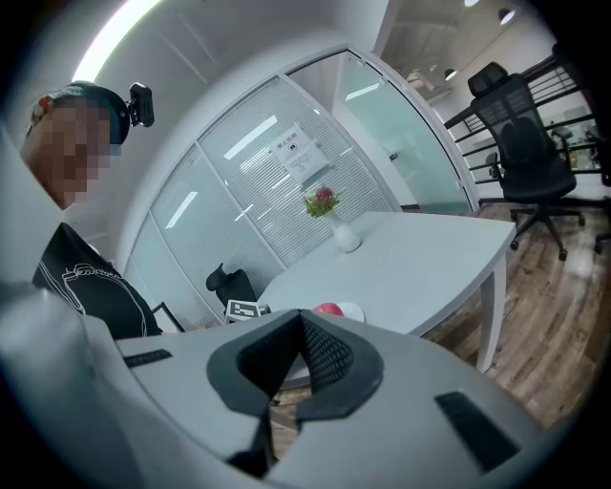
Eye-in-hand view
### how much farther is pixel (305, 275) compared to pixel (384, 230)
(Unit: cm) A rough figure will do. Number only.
23

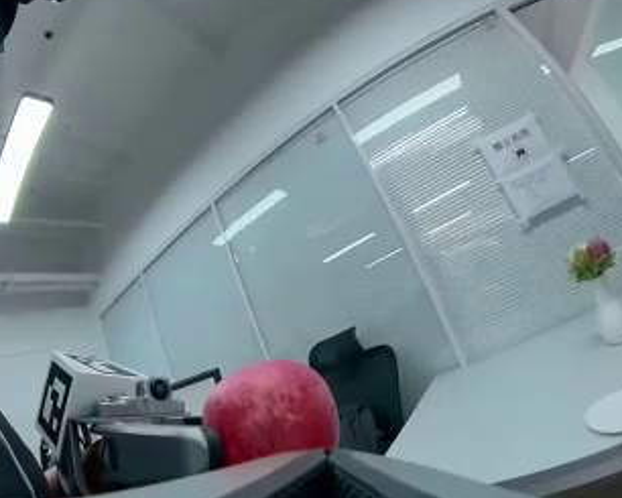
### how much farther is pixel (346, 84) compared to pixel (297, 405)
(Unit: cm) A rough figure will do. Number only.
175

